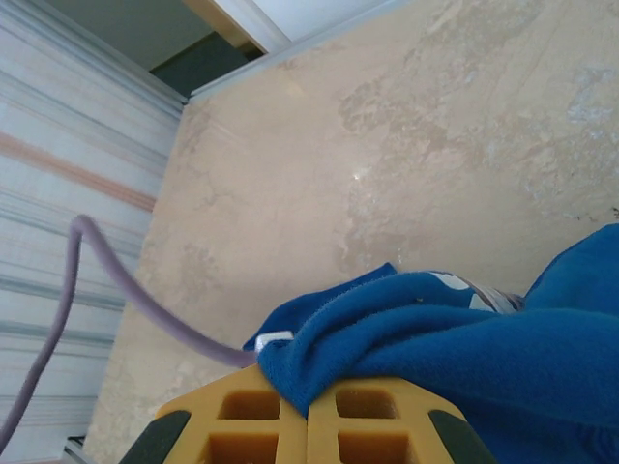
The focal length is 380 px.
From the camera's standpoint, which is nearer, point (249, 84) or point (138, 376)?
point (138, 376)

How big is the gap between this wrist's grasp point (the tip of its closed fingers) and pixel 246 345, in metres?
0.41

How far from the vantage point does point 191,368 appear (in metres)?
0.55

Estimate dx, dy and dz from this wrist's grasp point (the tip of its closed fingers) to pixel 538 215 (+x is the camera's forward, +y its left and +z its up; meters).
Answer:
(0.234, -0.199, 0.047)

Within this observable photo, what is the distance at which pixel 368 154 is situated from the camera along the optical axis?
47.1 centimetres

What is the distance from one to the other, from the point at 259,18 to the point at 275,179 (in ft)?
1.19

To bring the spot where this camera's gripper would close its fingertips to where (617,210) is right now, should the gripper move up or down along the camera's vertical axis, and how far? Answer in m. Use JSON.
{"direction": "up", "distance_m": 0.049}

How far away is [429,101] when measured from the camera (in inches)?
17.32

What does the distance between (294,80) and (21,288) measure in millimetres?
592

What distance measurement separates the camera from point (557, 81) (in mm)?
355

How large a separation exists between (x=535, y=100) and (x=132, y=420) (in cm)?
69.0

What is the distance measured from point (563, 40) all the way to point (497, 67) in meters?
0.06

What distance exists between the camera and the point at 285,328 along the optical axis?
1.451 feet

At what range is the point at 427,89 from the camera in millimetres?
447

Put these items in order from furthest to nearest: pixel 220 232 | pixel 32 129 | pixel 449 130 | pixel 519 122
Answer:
pixel 32 129
pixel 220 232
pixel 449 130
pixel 519 122

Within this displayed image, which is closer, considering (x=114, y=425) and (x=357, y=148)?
(x=357, y=148)

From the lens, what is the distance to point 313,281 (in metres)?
0.46

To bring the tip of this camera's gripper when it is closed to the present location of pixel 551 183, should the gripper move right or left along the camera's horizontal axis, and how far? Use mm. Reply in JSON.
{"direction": "right", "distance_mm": 212}

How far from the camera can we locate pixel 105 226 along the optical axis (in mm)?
773

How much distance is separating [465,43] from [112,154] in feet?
2.26

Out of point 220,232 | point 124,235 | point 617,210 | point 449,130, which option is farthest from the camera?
point 124,235

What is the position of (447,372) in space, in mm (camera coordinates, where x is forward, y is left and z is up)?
(79, -29, -30)

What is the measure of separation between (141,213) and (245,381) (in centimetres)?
83.6

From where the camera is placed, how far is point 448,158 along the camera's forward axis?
400 mm

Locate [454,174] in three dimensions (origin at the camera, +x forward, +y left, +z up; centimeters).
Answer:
(39.0, -15.1, 5.7)

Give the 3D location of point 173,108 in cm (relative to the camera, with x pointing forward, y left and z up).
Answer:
(88.4, 31.2, 28.2)

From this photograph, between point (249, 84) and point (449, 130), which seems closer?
point (449, 130)
